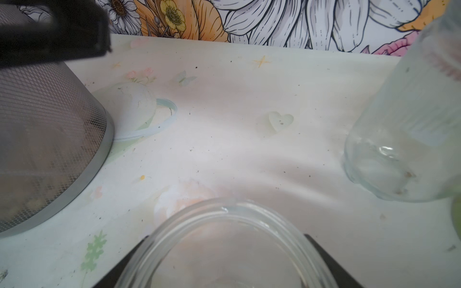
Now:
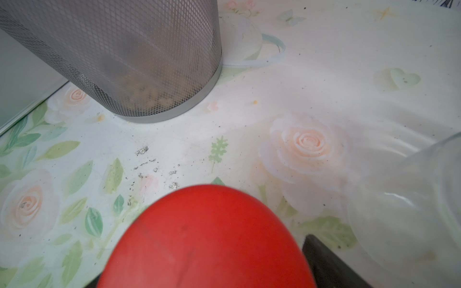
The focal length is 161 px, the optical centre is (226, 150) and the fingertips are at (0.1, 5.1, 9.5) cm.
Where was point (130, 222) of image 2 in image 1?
out of view
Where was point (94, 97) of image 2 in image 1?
out of view
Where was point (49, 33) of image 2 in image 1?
out of view
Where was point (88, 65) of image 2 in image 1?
out of view
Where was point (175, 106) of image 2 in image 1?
[47, 204]
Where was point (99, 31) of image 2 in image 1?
out of view
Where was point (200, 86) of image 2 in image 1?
[78, 174]
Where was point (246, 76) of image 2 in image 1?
[137, 147]
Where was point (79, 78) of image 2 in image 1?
out of view
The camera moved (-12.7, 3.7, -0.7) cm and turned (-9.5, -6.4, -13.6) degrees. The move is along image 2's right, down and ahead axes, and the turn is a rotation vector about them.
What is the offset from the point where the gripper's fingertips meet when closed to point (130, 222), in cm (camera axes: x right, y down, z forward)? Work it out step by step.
In image 1: out of view, so can't triangulate
Estimated depth ≈ 18.4 cm
Right of the camera ≈ -11.0 cm
Down from the camera ≈ 7.6 cm
From the fingertips = (right, down, depth) - fingertips = (-11.0, 7.6, 18.4) - (0.1, 5.1, 9.5) = (-11.1, 2.5, 8.9) cm
Would closing now pinch that exact spot? no
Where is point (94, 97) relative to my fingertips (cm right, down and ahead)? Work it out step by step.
In image 1: out of view, so can't triangulate
Estimated depth ≈ 20.0 cm
Right of the camera ≈ -16.3 cm
Down from the camera ≈ -6.1 cm
From the fingertips = (right, down, depth) - fingertips = (-16.3, -6.1, 20.0) - (0.1, 5.1, 9.5) = (-16.4, -11.2, 10.5) cm
Would closing now pinch that exact spot? no
